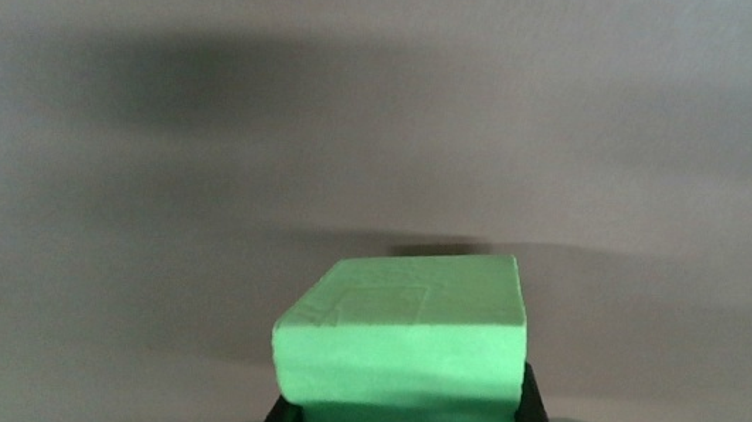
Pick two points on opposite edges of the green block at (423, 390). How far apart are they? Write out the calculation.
Physical span ≈ 5.5 cm
Opposite edges: (282, 390), (520, 390)
Span in the image = 520 - 282 = 238 px
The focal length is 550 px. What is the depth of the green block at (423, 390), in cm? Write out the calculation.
Distance = focal length · physical span / span in the image = 550 · 5.5 / 238 = 12.7 cm
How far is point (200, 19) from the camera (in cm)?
18.4
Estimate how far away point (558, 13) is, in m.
0.18
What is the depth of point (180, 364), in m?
0.23
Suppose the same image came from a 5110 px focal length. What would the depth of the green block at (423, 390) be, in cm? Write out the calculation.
Distance = focal length · physical span / span in the image = 5110 · 5.5 / 238 = 118.1 cm
